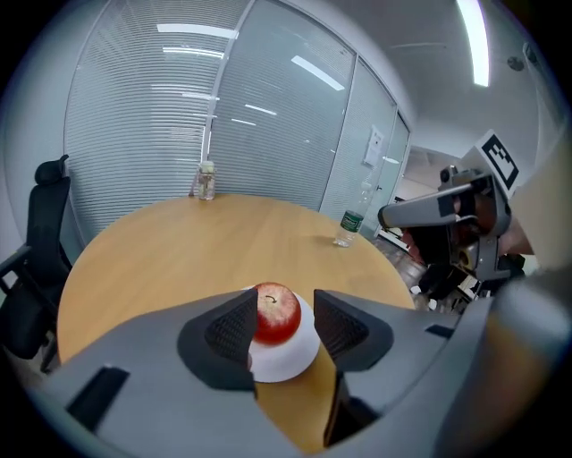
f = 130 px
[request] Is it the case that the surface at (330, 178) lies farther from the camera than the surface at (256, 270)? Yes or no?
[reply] Yes
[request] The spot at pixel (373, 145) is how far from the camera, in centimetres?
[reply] Approximately 138.9 centimetres
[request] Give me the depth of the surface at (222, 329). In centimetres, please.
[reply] Approximately 5.4 centimetres
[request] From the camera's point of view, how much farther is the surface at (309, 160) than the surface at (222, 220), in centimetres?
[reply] Approximately 62.7 centimetres
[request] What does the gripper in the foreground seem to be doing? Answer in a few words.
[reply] Picking up or placing fruit
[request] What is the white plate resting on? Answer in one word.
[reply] Table
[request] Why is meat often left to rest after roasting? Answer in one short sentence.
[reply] Resting helps the meat keep its juices when it is cut.
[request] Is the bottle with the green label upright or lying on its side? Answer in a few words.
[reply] It is upright
